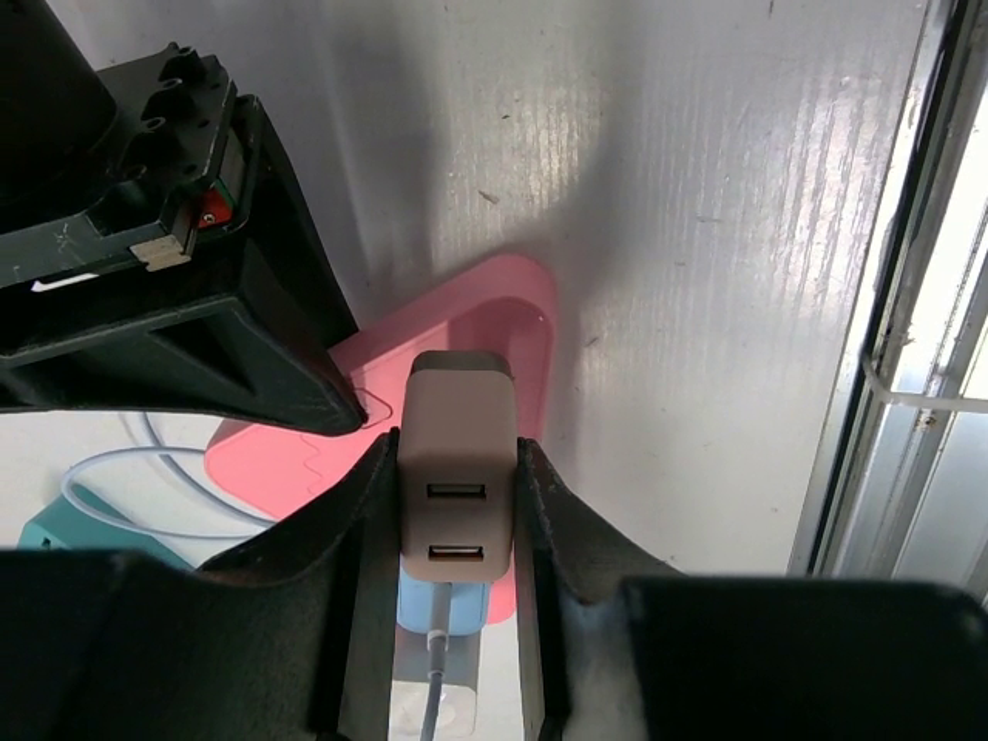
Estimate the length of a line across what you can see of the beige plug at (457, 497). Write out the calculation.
Physical size ≈ 5.7 cm
Opposite edges: (457, 352), (457, 581)
Size in pixels = 581 - 352 = 229 px
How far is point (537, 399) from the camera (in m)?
0.188
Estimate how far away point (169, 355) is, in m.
0.150
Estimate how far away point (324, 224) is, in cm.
21.2
